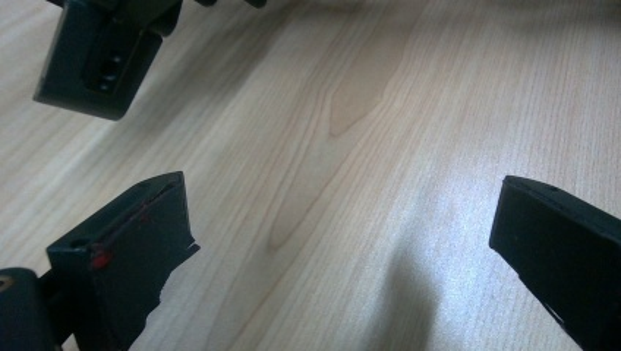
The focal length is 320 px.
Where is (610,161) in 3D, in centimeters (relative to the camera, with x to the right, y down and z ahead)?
(13.5, -0.6, 14.3)

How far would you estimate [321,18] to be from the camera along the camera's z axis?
185 mm

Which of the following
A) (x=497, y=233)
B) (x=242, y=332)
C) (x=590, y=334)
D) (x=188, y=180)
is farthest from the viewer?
(x=188, y=180)

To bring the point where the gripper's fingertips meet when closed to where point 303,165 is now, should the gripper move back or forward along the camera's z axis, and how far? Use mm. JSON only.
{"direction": "forward", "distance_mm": 28}

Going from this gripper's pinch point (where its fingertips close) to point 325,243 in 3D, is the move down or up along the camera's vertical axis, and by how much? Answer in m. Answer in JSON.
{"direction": "down", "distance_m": 0.019}

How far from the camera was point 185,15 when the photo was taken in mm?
186

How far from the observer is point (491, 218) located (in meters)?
0.131

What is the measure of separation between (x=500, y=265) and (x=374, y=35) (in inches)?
5.21

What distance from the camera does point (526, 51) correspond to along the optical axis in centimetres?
17.3

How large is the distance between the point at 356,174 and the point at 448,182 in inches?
1.58

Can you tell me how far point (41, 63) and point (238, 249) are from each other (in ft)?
0.500

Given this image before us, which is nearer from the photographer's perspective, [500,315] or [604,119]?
[500,315]

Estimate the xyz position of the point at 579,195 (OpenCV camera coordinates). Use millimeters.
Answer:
(115, 8, 135)

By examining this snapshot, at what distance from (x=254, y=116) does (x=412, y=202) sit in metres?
0.083

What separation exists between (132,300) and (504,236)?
92 mm

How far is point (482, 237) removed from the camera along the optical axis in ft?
0.417

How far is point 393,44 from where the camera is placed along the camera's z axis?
17.5cm

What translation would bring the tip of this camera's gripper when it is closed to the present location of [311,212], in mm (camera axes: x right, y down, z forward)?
(-9, 8, 18)

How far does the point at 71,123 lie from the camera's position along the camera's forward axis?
15.2 centimetres

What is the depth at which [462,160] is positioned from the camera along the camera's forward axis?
0.143 meters

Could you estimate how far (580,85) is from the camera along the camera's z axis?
0.162 metres

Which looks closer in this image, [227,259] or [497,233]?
[497,233]

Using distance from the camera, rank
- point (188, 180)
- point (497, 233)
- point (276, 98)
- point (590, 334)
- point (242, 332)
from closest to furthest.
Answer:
point (590, 334), point (497, 233), point (242, 332), point (188, 180), point (276, 98)

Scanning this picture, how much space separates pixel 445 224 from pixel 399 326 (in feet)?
0.147

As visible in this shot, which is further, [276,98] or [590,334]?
[276,98]

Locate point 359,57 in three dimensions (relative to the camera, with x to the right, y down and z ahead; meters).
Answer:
(0.026, -0.064, 0.171)

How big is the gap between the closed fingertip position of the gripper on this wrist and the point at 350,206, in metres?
0.021
